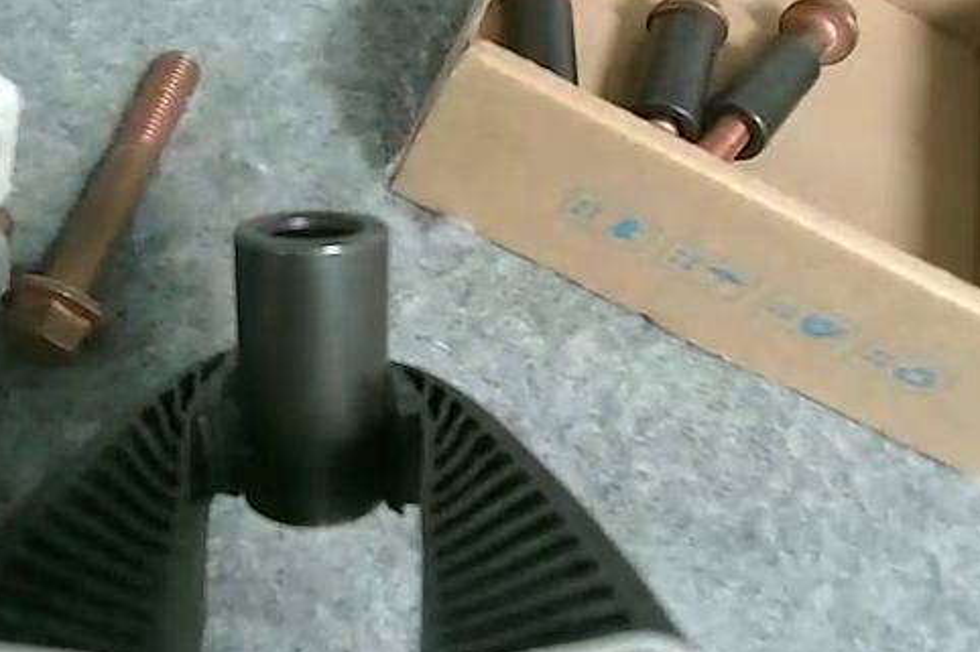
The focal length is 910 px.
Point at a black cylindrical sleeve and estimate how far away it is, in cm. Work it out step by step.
Pixel: (312, 299)
Endpoints: (304, 213), (320, 525)
Span in the image = √((320 - 304)² + (525 - 213)²) = 312 px
Real span ≈ 4.0 cm
Distance = focal length · real span / span in the image = 910 · 4.0 / 312 = 11.7 cm
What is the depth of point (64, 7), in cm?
20.3
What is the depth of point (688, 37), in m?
0.228
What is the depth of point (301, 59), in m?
0.213
